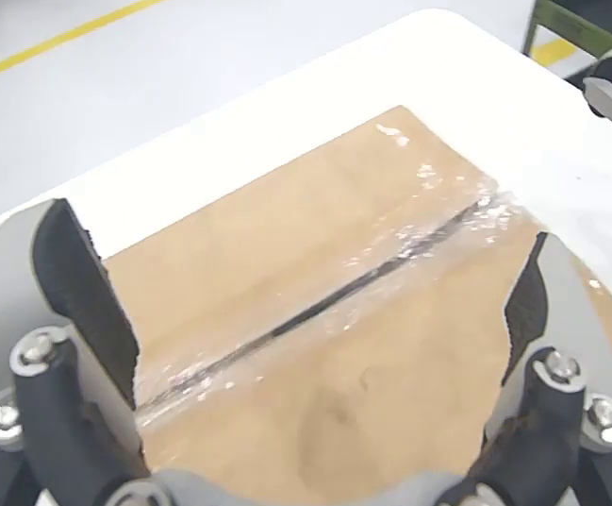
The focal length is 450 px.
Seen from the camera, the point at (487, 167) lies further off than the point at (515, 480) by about 46.0 centimetres.
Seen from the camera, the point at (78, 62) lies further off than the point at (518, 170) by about 132.8 centimetres.
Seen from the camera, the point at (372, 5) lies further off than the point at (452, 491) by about 174.0 centimetres.
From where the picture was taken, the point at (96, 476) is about 6.8 centimetres away.
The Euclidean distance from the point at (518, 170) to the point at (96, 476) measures 54.7 centimetres.
